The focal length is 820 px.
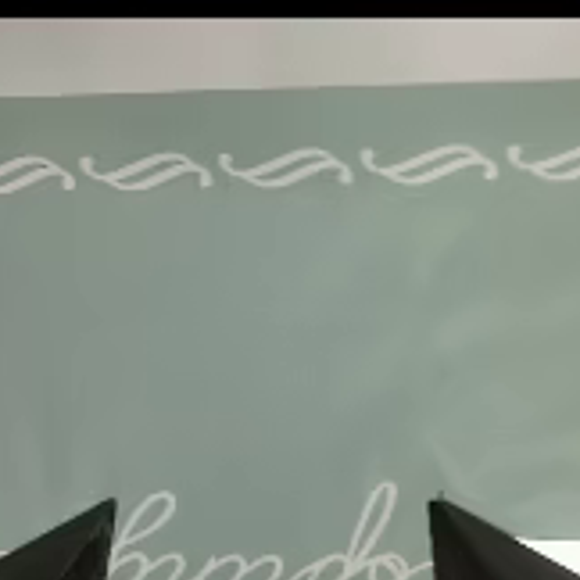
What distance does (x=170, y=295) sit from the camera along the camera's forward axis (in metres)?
0.238

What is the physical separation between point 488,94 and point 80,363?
0.138 meters

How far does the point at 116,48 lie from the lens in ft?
0.713

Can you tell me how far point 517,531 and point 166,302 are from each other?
5.13 inches

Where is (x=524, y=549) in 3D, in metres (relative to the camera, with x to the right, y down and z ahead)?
(0.047, 0.051, 0.160)

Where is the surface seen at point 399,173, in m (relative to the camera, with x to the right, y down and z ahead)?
(0.029, -0.031, 0.225)

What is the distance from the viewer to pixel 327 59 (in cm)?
21.7

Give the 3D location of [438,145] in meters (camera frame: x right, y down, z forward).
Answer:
(0.039, -0.038, 0.222)

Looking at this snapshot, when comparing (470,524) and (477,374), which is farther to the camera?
(477,374)

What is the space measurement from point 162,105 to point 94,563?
121 millimetres

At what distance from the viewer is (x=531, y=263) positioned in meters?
0.228

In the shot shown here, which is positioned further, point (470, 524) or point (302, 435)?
point (302, 435)

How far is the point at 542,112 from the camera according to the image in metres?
0.219

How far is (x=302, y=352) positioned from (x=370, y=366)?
0.020 metres

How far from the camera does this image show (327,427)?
248mm

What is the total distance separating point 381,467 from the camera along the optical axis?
0.251 meters

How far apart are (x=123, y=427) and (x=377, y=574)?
96mm

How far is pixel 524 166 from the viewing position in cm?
22.2

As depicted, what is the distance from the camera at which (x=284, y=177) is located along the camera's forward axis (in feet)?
0.745

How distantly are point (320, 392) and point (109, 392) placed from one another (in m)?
0.065
